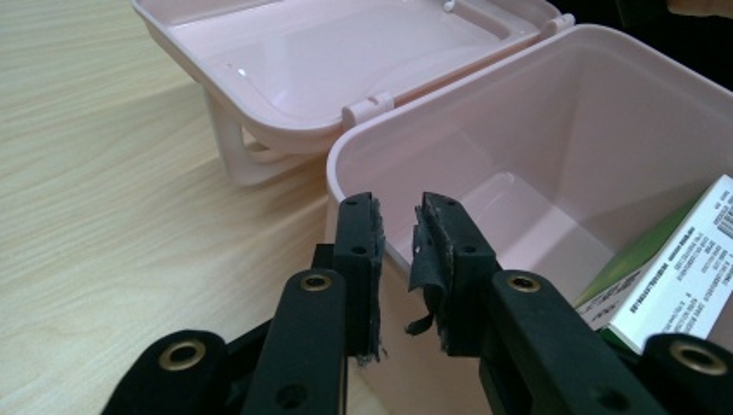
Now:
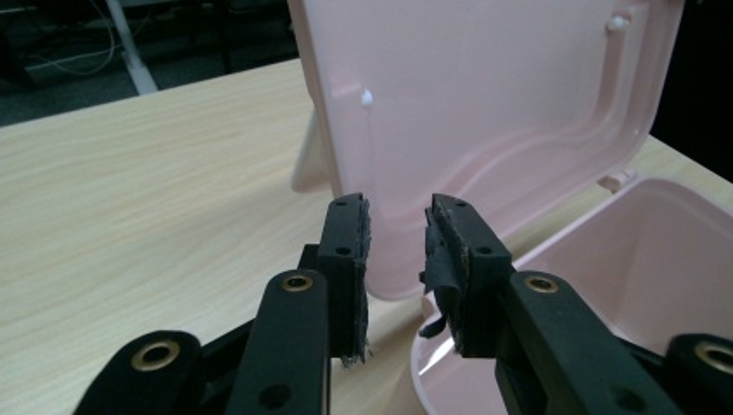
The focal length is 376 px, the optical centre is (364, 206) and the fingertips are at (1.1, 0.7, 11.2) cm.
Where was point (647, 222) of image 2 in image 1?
[582, 84]
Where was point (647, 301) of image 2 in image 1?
[586, 174]
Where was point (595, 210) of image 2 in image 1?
[521, 53]
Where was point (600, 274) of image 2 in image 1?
[536, 150]
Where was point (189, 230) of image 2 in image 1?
[102, 128]
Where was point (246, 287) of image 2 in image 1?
[171, 182]
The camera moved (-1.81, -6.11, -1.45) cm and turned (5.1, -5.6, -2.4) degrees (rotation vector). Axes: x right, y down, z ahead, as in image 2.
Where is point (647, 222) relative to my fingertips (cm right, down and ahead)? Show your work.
Match in image 1: (582, 84)
Lens distortion: small
Corrected for the turn = (582, 84) rotated by (-5.1, 5.6, 2.4) degrees = (633, 124)
Shift in y = 124 − 222 = -98 px
Pixels from centre = 124 − 206 = -82 px
Depth = (focal length × move down − pixels from centre × move ahead) / shift = (376 × (-6.11) − (-82) × (-1.45)) / (-98) = (-2297.36 − 118.9) / (-98) = -2416.26 / (-98) = 24.7 cm
Right of the camera ≈ 18.8 cm
Down from the camera ≈ 1.0 cm
Offset = (right, down, depth) − fingertips = (18.8, 1.0, 24.7) − (1.1, 0.7, 11.2) = (17.7, 0.3, 13.5) cm
Would the fingertips close on that exact spot? no
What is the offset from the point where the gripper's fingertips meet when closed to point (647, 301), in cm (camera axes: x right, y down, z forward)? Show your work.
Match in image 1: (586, 174)
Lens distortion: small
Corrected for the turn = (586, 174) rotated by (-5.1, 5.6, 2.4) degrees = (639, 217)
Shift in y = 217 − 301 = -84 px
Pixels from centre = 217 − 206 = 11 px
Depth = (focal length × move down − pixels from centre × move ahead) / shift = (376 × (-6.11) − 11 × (-1.45)) / (-84) = (-2297.36 − (-15.95)) / (-84) = -2281.41 / (-84) = 27.2 cm
Right of the camera ≈ 20.7 cm
Down from the camera ≈ 7.0 cm
Offset = (right, down, depth) − fingertips = (20.7, 7.0, 27.2) − (1.1, 0.7, 11.2) = (19.6, 6.3, 16.0) cm
Would the fingertips close on that exact spot? no
